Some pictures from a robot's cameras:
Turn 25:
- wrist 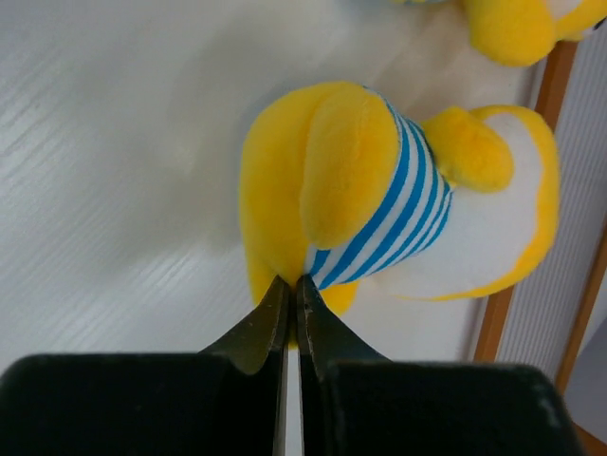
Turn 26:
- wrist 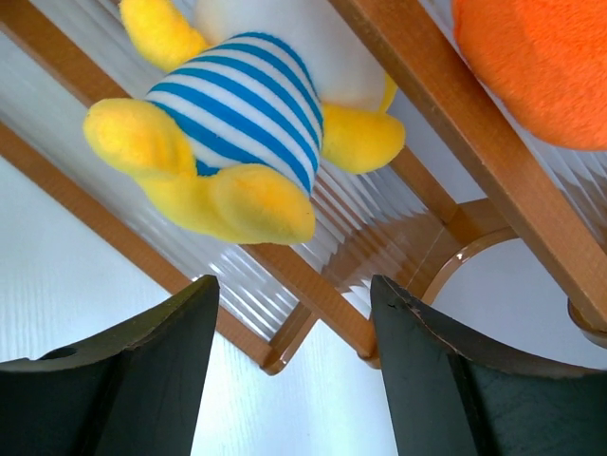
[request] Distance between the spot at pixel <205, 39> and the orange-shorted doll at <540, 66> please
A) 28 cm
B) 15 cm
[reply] B)
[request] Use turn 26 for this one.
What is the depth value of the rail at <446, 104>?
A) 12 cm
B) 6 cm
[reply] A)
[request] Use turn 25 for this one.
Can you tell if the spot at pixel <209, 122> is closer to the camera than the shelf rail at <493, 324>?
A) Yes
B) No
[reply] A)
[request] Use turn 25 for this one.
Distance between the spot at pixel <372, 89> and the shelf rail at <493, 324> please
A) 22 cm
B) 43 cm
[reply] A)
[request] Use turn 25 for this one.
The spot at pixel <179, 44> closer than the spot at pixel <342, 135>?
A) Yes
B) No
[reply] B)
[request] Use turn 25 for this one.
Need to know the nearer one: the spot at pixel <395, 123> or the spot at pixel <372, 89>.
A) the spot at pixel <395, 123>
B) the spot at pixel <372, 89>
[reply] A)
